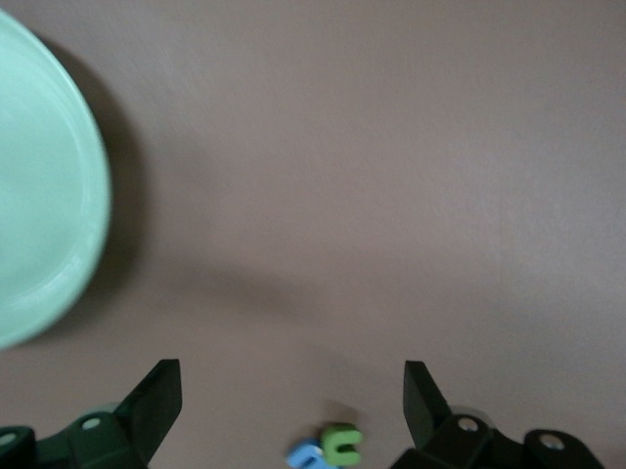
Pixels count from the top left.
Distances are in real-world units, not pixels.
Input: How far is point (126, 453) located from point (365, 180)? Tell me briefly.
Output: As the crow flies, point (126, 453) to point (365, 180) is 7.2 inches.
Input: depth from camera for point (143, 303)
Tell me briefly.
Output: Point (143, 303) has a depth from the camera of 9.5 inches.
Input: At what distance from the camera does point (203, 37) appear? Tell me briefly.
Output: From the lens, point (203, 37) is about 8.6 inches away.
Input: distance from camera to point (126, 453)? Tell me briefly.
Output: Point (126, 453) sits 3.3 inches from the camera.
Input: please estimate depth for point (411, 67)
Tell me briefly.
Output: Along the camera's viewing axis, point (411, 67) is 8.6 inches out.
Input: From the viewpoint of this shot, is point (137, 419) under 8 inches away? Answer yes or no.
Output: Yes.
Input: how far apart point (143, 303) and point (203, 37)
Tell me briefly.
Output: The estimated distance from point (203, 37) to point (143, 303) is 6.5 inches.
